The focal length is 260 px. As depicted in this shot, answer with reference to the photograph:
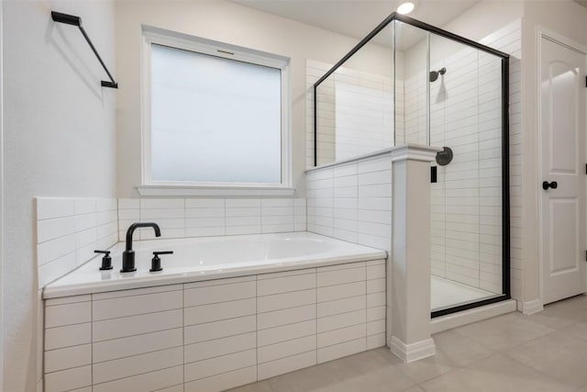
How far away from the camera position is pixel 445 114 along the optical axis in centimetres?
236

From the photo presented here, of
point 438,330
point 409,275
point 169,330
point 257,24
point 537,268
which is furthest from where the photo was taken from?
point 257,24

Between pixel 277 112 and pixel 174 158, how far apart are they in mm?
1006

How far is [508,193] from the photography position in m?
1.97

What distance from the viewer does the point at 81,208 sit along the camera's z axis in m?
1.27

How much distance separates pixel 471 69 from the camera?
7.11ft

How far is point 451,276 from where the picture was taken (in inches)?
90.9

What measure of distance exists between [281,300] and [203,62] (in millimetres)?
2017

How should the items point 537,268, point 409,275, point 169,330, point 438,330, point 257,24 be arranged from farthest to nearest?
point 257,24
point 537,268
point 438,330
point 409,275
point 169,330

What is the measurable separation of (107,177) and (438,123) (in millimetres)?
2677

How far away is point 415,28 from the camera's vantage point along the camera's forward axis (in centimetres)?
173

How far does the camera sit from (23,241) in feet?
2.73

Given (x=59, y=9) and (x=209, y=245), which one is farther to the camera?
(x=209, y=245)

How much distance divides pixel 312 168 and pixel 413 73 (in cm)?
118

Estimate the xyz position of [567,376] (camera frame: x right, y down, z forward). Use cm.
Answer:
(125, 83, 120)

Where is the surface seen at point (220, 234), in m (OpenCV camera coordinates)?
(-0.61, 0.32, 2.18)

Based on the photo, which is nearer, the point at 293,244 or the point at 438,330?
the point at 438,330

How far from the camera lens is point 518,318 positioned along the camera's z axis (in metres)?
1.80

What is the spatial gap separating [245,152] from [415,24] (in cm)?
156

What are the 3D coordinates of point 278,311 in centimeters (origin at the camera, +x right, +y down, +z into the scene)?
(-7, 54, 122)

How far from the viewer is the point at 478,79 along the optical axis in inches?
84.4

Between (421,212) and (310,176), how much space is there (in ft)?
3.91

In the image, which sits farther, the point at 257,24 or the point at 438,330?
the point at 257,24
